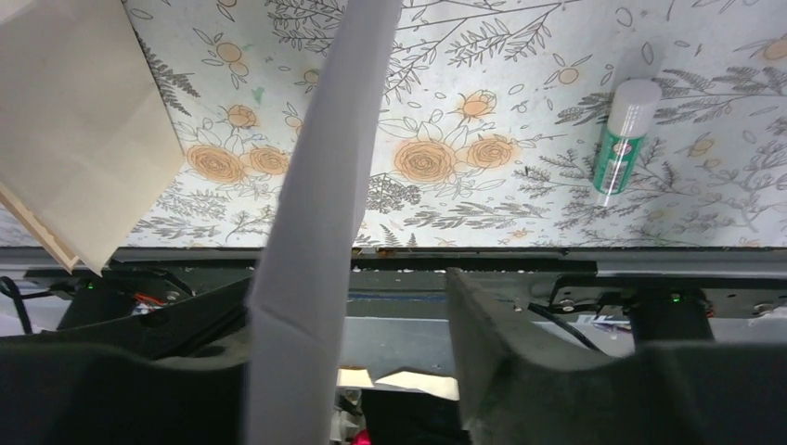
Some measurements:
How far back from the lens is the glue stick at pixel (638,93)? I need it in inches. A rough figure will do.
around 8in
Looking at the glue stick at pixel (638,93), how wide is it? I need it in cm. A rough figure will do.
around 2cm
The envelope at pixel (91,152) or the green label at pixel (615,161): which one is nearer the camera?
the envelope
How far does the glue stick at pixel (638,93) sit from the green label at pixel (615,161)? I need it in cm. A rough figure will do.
around 4cm
